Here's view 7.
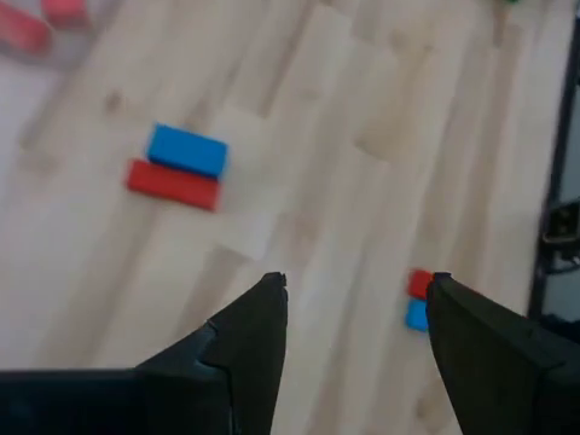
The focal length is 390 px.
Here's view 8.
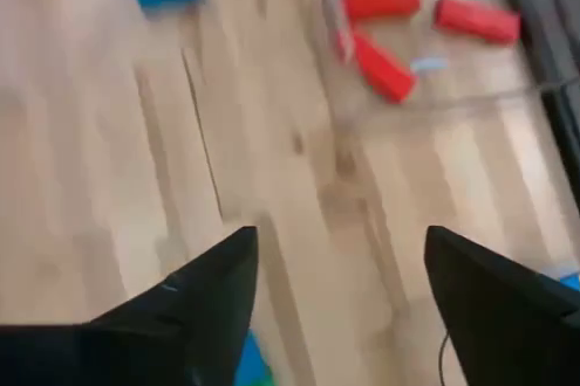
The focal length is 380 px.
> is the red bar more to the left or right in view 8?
Right.
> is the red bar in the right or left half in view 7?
Left.
